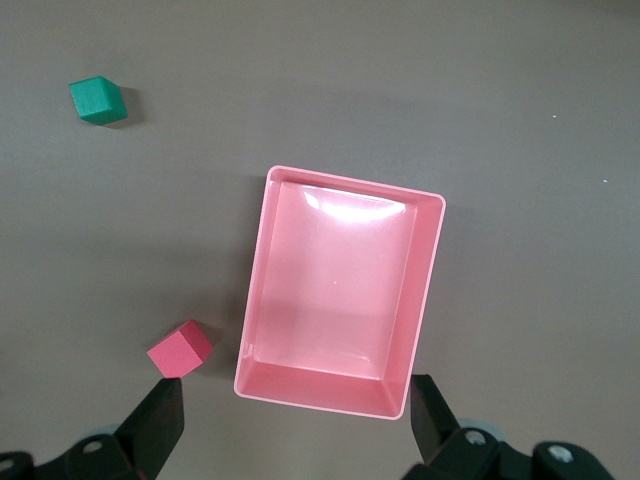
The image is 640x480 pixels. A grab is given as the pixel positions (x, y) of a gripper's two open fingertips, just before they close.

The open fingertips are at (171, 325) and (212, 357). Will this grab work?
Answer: Yes

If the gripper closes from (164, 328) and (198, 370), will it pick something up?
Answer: Yes

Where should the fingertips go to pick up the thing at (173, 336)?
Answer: [[160, 331], [203, 368]]

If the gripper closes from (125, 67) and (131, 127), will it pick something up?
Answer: No

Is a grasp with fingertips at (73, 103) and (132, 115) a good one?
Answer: Yes

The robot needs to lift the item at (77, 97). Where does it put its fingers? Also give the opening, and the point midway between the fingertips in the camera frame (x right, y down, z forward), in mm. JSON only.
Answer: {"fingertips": [[100, 72], [114, 129]], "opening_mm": 85, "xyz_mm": [-320, -208, 570]}

